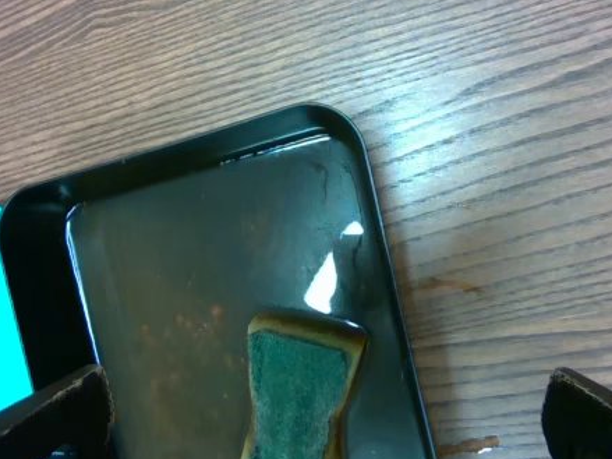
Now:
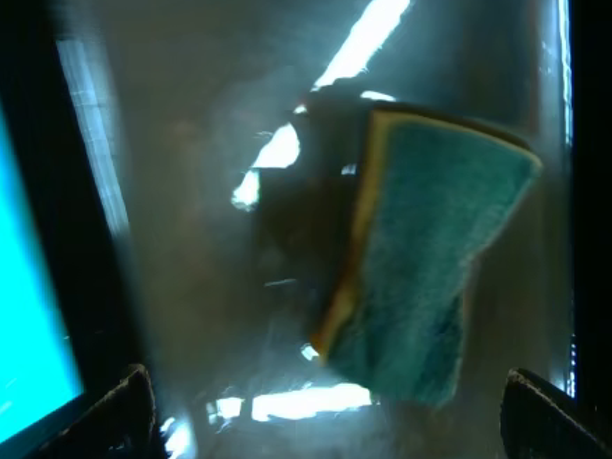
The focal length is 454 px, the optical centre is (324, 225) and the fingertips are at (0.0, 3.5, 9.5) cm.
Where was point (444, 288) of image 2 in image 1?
[302, 445]
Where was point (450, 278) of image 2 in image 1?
[306, 437]
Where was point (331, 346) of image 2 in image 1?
out of view
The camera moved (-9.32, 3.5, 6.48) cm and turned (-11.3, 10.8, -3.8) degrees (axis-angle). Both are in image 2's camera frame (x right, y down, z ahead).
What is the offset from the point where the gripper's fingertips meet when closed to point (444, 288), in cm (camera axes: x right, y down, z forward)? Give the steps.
Match in image 1: (302, 445)
Lens distortion: small
With the camera's turn undone = (302, 445) rotated by (11.3, -10.8, 3.8) degrees = (208, 343)
Parallax in x = 208 - 444 = -236 px
Pixels from centre = 208 - 324 = -116 px
Depth = (focal length × move right - pixels from centre × move ahead) / parallax = (454 × (-9.32) - (-116) × 6.48) / (-236) = (-4231.28 - (-751.68)) / (-236) = -3479.6 / (-236) = 14.7 cm
Right of the camera = (x - centre x) × depth / focal length = (444 - 324) × 14.7 / 454 = 3.9 cm
Down from the camera = (y - centre y) × depth / focal length = (288 - 225) × 14.7 / 454 = 2.0 cm
Offset = (right, down, depth) - fingertips = (3.9, 2.0, 14.7) - (0.0, 3.5, 9.5) = (3.9, -1.5, 5.2) cm
If I closed now, would that point be between the fingertips? no
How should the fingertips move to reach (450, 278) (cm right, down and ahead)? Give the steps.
Match in image 1: (306, 437)
Lens distortion: small
With the camera's turn undone = (306, 437) rotated by (11.3, -10.8, 3.8) degrees = (212, 336)
Parallax in x = 212 - 450 = -238 px
Pixels from centre = 212 - 324 = -112 px
Depth = (focal length × move right - pixels from centre × move ahead) / parallax = (454 × (-9.32) - (-112) × 6.48) / (-238) = (-4231.28 - (-725.76)) / (-238) = -3505.52 / (-238) = 14.7 cm
Right of the camera = (x - centre x) × depth / focal length = (450 - 324) × 14.7 / 454 = 4.1 cm
Down from the camera = (y - centre y) × depth / focal length = (278 - 225) × 14.7 / 454 = 1.7 cm
Offset = (right, down, depth) - fingertips = (4.1, 1.7, 14.7) - (0.0, 3.5, 9.5) = (4.1, -1.8, 5.2) cm
If I closed now, would that point be between the fingertips? no
